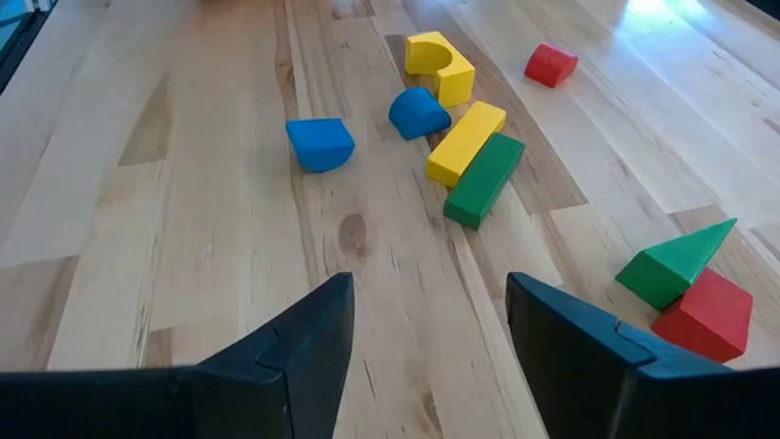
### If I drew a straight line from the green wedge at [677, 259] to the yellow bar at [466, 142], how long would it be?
13.7 cm.

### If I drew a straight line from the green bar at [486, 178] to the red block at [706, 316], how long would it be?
13.1 cm.

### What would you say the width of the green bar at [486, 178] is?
2.5 cm.

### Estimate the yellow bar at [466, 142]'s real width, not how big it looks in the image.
2.5 cm.

